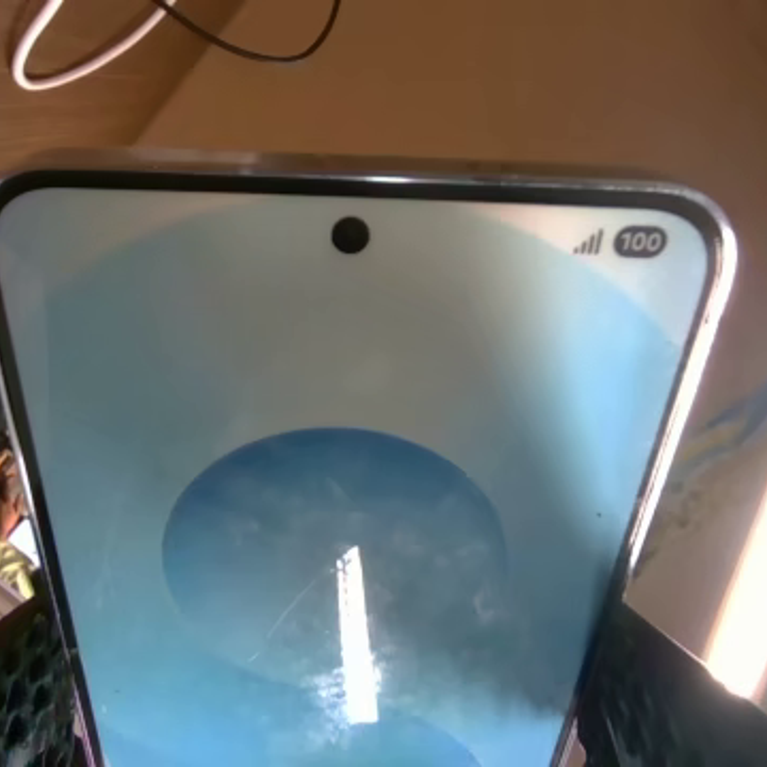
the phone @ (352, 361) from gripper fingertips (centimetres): 4.3
